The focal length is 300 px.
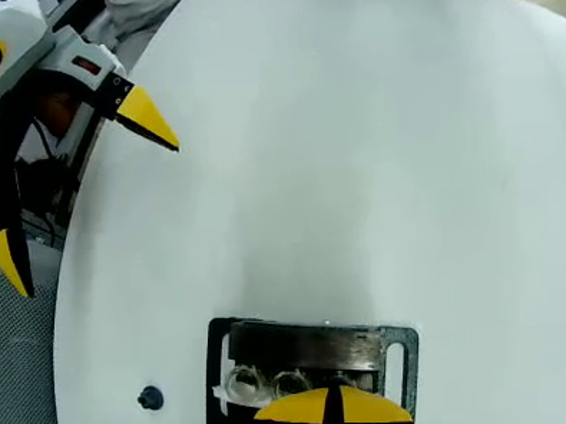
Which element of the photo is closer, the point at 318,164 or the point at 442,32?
the point at 318,164

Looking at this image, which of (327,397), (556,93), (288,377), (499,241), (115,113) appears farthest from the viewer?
(556,93)

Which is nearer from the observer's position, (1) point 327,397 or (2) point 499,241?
(1) point 327,397

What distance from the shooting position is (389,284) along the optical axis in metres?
0.184

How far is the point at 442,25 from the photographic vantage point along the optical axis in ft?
0.906

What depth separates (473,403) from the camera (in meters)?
0.142

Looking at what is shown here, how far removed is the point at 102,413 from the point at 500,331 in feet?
1.060

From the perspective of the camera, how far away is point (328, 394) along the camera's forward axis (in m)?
0.098

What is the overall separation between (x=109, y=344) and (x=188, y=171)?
15.9cm

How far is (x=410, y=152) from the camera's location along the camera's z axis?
21.7 centimetres

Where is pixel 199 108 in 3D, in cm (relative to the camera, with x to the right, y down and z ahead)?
(-8.1, -10.0, 27.3)

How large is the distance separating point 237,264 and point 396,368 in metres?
0.127

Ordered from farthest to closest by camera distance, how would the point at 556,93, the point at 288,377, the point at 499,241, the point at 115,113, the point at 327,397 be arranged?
the point at 556,93 → the point at 499,241 → the point at 115,113 → the point at 288,377 → the point at 327,397

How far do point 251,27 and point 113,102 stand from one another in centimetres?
22.8

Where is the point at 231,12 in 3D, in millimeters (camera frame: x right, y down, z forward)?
(-78, -269, 341)

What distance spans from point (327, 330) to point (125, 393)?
0.585 ft

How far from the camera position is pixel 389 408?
80mm

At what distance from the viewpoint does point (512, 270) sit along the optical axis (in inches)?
6.67

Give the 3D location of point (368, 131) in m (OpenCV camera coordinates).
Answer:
(0.067, -0.066, 0.230)

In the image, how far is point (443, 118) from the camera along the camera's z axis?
0.737 feet

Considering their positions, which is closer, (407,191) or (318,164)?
(407,191)

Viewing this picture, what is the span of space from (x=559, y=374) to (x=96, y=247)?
0.402 metres

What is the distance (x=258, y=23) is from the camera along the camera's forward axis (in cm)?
31.6
